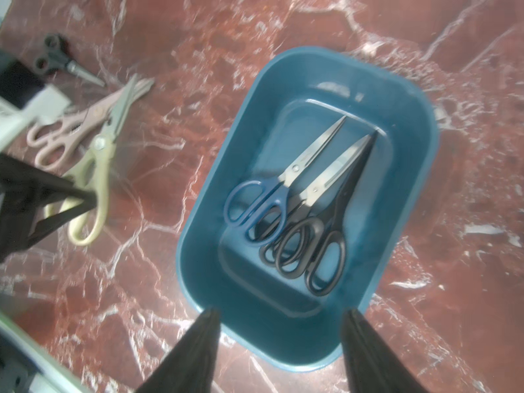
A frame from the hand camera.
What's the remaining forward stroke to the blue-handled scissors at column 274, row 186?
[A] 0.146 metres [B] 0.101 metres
[A]
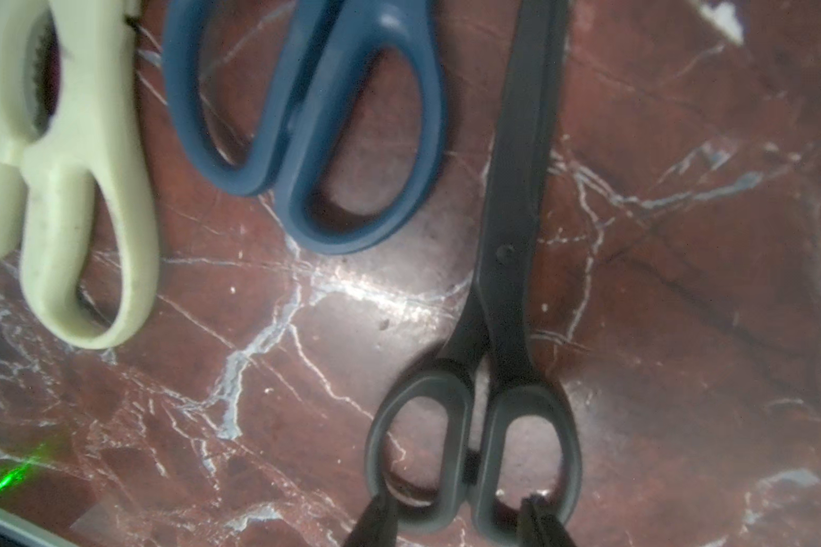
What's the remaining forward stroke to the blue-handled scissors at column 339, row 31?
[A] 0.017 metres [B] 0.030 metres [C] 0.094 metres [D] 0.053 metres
[B]
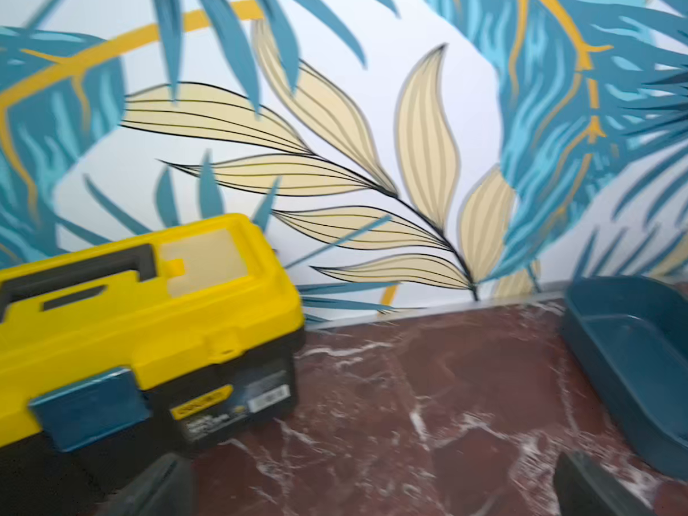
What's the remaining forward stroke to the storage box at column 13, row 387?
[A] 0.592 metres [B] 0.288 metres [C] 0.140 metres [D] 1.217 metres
[C]
